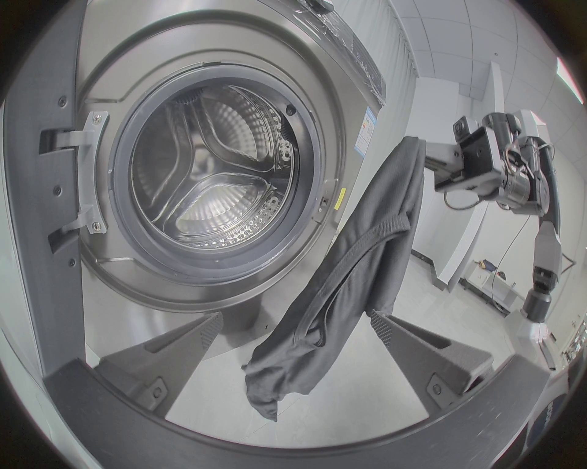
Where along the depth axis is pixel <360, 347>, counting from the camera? 52.1 centimetres.
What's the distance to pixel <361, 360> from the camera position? 46.7 centimetres.
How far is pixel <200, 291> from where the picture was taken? 23.5 centimetres.
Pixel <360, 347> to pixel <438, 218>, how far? 231.8 centimetres.
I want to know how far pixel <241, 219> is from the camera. 55.8 centimetres.
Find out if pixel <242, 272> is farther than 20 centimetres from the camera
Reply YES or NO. YES.
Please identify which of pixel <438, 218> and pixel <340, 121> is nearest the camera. Pixel <340, 121>.
